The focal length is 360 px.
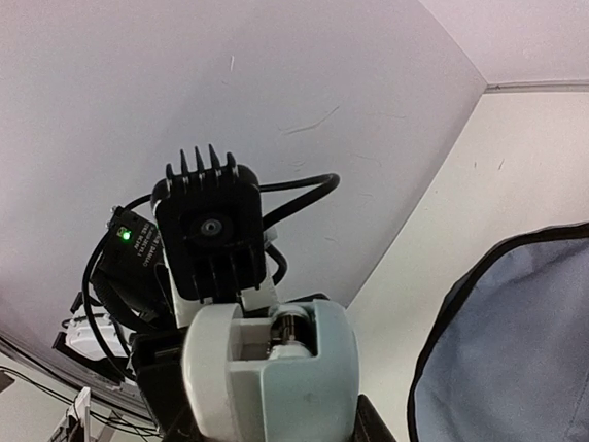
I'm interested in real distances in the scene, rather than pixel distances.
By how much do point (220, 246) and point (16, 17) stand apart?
0.66 m

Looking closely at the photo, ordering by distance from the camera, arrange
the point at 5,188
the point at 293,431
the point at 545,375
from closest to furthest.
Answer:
the point at 293,431, the point at 545,375, the point at 5,188

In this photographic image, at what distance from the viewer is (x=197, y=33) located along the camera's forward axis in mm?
528

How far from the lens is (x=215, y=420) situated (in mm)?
69

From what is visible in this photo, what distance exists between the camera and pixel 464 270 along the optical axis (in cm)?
51.7

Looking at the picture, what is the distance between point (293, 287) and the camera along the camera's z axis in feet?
2.26

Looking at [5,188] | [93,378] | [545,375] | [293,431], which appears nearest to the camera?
[293,431]

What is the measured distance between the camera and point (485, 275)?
14.01 inches

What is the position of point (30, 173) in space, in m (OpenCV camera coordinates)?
(-0.455, -0.086, 0.493)

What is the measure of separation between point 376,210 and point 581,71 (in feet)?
1.66

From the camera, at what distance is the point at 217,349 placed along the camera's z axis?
74mm

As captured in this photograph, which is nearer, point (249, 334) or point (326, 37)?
point (249, 334)

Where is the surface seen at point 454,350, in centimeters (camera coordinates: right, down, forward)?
(17.3, 13.8, 33.8)

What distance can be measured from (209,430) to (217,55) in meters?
0.59

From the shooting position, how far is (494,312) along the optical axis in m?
0.33

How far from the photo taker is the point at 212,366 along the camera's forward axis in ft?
0.23

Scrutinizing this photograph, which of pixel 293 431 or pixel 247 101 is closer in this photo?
pixel 293 431

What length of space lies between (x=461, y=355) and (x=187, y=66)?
22.59 inches

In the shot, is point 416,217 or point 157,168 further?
point 416,217

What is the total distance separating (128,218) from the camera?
20.1 cm

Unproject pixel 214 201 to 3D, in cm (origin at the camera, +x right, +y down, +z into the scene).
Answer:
(-2.6, -0.6, 11.5)

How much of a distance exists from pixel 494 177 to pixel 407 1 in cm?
40.5

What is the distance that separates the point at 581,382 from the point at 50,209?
753 mm
